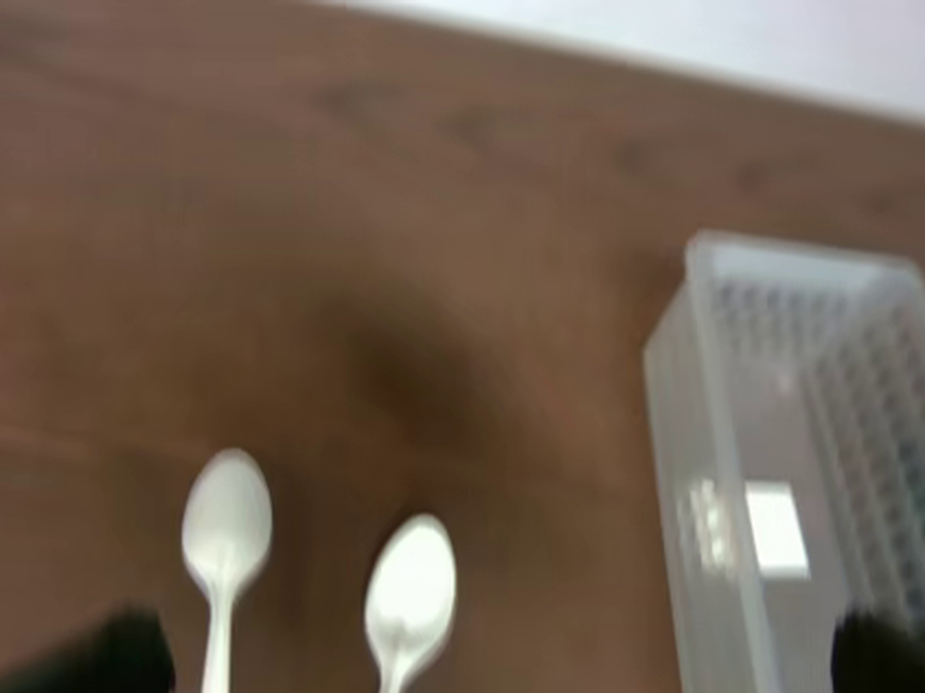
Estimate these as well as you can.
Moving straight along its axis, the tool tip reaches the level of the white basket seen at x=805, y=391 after 31.3 centimetres.
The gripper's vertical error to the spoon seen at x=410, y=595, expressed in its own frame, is 14.5 centimetres down.
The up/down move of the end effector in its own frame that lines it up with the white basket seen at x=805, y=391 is 11.2 centimetres down.
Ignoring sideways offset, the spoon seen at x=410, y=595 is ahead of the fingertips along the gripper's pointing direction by 17.3 centimetres.
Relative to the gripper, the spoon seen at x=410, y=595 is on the left.
